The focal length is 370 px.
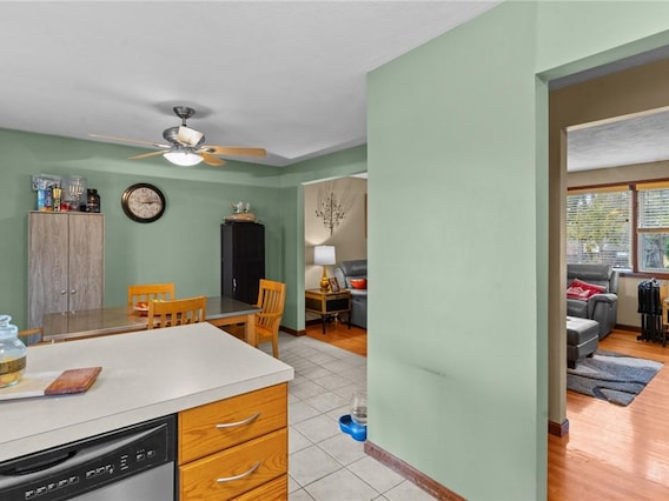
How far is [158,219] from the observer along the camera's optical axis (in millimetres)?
4577

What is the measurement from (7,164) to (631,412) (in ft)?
20.2

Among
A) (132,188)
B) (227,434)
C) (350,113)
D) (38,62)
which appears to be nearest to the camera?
(227,434)

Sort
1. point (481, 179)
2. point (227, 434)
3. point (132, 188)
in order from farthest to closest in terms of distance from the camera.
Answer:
point (132, 188)
point (481, 179)
point (227, 434)

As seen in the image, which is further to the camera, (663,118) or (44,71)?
(663,118)

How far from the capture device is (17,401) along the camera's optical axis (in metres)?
1.00

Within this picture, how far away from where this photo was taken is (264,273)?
5265mm

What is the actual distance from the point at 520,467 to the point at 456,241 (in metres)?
1.08

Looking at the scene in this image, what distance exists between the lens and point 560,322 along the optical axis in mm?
2716

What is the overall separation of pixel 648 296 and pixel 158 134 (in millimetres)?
6512

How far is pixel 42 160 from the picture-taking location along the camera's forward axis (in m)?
3.81

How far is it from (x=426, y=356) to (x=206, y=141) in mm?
3462

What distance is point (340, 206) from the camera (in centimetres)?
669

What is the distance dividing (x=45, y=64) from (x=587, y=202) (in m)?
7.33

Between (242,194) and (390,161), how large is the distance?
3446 millimetres

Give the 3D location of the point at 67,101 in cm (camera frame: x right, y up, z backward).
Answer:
(-215, 120, -292)

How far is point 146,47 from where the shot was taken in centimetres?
210

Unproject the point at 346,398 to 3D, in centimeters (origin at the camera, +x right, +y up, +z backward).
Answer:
(11, -132, -330)

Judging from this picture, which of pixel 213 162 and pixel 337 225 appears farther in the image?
pixel 337 225

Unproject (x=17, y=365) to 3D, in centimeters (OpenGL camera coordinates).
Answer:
(-94, -34, -107)

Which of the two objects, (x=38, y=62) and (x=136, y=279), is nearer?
(x=38, y=62)

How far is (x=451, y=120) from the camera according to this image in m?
1.96

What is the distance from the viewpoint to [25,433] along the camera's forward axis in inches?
33.1
